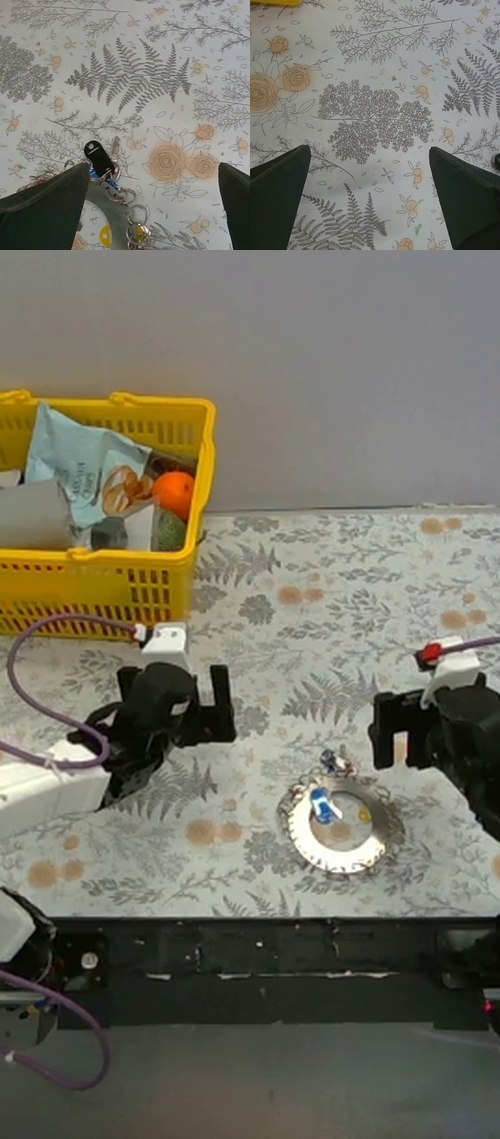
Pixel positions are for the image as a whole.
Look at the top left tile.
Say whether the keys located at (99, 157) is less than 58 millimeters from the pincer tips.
no
